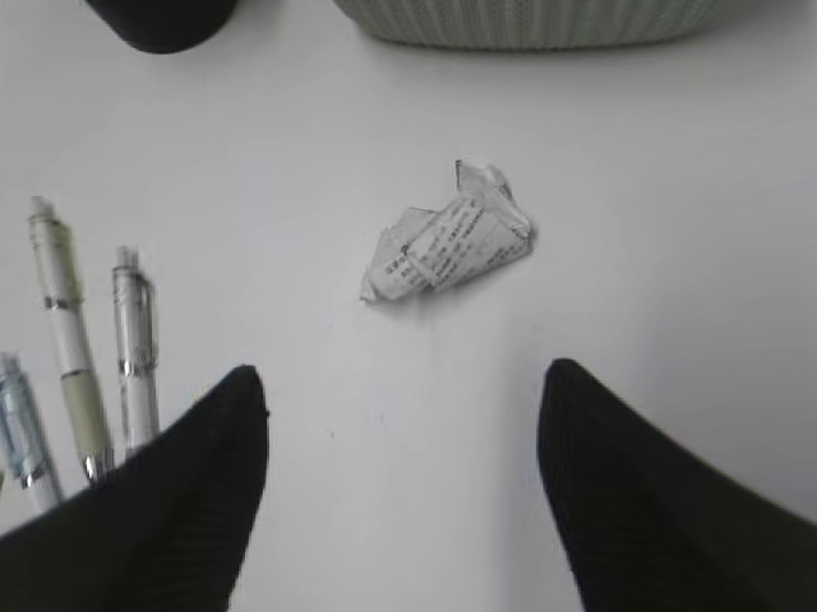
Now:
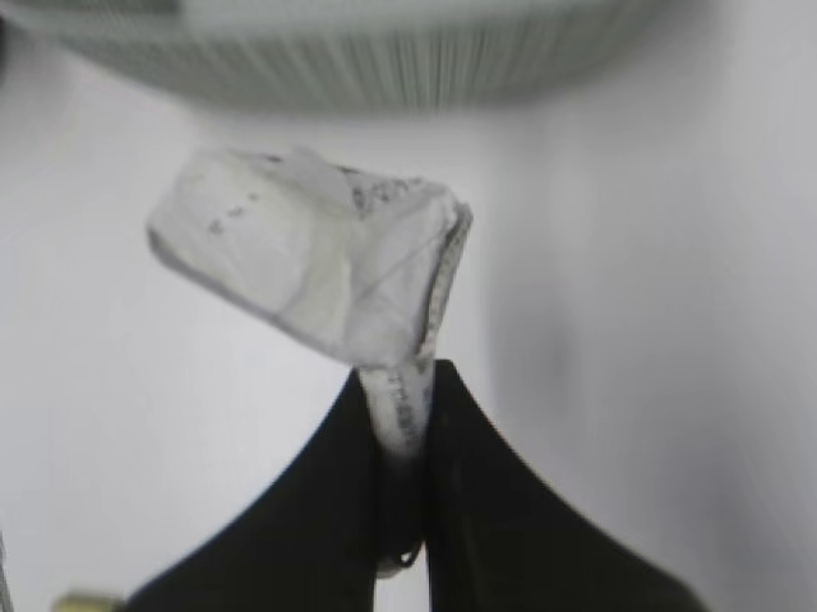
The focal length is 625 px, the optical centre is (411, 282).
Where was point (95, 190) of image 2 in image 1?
[289, 83]
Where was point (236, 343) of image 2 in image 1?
[383, 214]
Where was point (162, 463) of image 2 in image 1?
[308, 309]
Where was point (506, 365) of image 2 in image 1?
[620, 251]
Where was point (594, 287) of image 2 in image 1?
[710, 187]
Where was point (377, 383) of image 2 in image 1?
moved
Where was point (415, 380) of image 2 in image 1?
moved
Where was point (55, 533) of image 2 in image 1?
[210, 360]
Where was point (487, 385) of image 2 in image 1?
[600, 268]
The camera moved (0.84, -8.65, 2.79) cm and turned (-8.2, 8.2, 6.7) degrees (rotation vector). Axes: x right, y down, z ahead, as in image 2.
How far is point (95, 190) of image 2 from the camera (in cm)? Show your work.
Same point in image 1: (289, 83)
Lens distortion: small
Corrected for the turn = (289, 83) rotated by (8.2, -8.2, -6.7) degrees = (152, -9)
Shift in y = -9 - 190 = -199 px
Pixels from centre = -9 - 282 = -291 px
Depth = (focal length * move down - pixels from centre * move ahead) / shift = (625 * (-8.65) - (-291) * 2.79) / (-199) = (-5406.25 - (-811.89)) / (-199) = -4594.36 / (-199) = 23.1 cm
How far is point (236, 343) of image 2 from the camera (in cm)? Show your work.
Same point in image 1: (383, 214)
Lens distortion: small
Corrected for the turn = (383, 214) rotated by (8.2, -8.2, -6.7) degrees = (277, 129)
Shift in y = 129 - 343 = -214 px
Pixels from centre = 129 - 282 = -153 px
Depth = (focal length * move down - pixels from centre * move ahead) / shift = (625 * (-8.65) - (-153) * 2.79) / (-214) = (-5406.25 - (-426.87)) / (-214) = -4979.38 / (-214) = 23.3 cm
